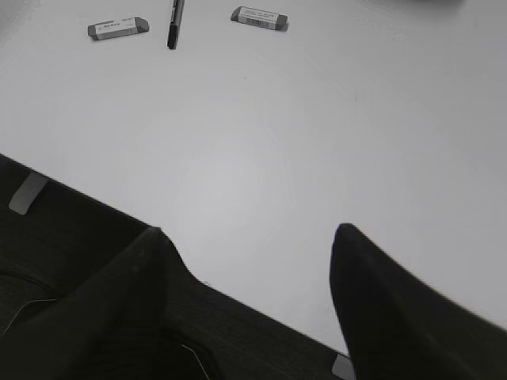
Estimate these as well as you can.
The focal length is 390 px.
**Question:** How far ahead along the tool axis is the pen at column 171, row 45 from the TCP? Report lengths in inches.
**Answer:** 13.9

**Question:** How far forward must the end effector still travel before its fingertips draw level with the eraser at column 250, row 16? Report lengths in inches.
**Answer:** 14.7

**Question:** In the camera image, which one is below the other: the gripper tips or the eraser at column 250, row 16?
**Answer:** the gripper tips

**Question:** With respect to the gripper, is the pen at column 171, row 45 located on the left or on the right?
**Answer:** left

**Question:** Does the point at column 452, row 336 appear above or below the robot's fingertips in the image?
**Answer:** below

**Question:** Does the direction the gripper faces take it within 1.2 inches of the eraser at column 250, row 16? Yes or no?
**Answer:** no

